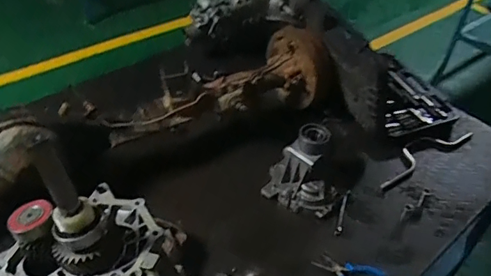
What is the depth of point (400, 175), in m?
1.204
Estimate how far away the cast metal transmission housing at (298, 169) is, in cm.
108.0
